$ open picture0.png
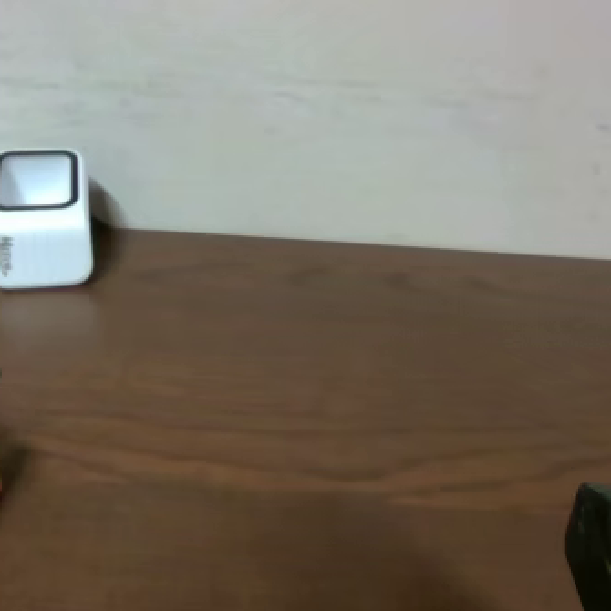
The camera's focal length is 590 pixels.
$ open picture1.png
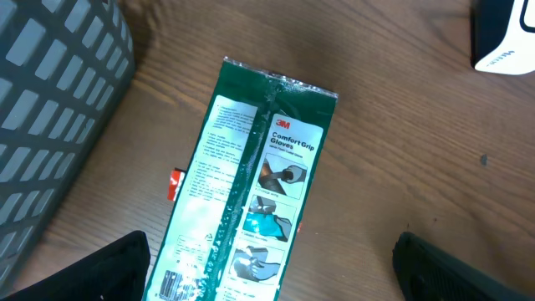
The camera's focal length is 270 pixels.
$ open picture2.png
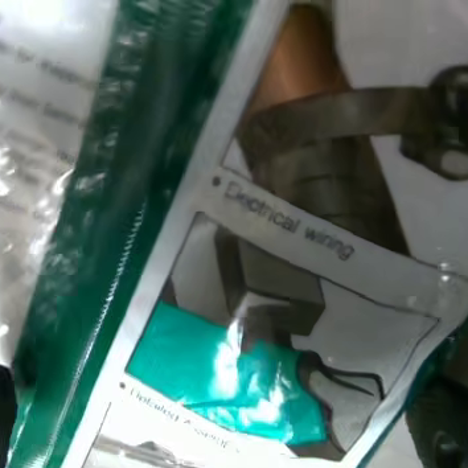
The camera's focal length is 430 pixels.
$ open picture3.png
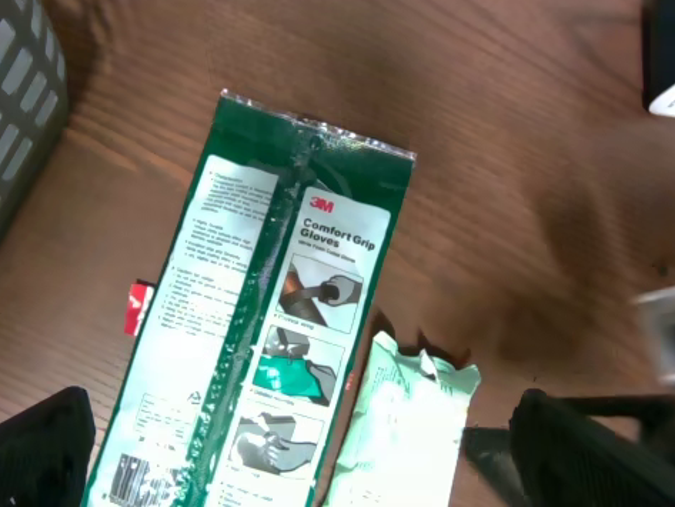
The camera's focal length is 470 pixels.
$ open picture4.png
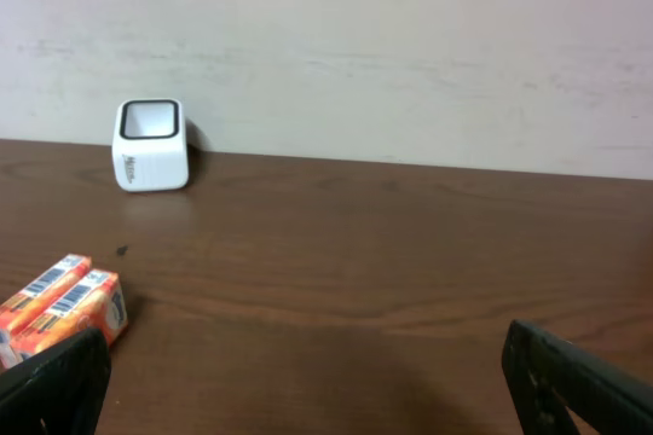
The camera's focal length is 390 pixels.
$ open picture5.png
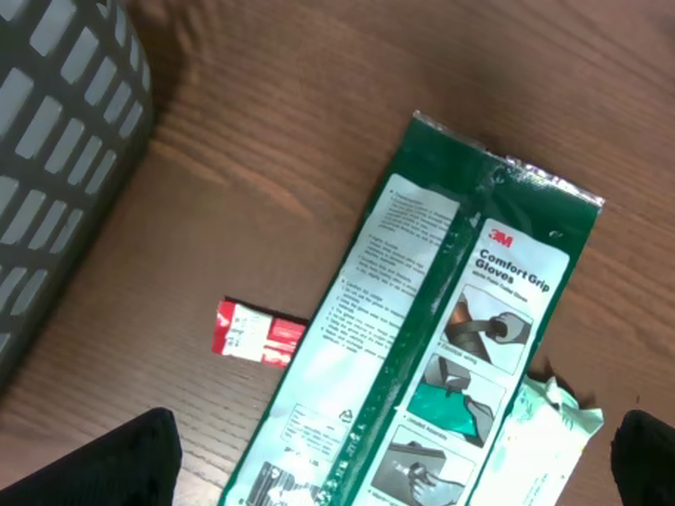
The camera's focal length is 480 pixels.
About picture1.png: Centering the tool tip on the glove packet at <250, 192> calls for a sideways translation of 2.1 centimeters to the left.
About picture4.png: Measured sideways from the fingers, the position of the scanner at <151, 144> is 18.2 centimeters to the left.
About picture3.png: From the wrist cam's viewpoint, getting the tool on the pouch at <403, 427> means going down.
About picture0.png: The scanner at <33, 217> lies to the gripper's left.
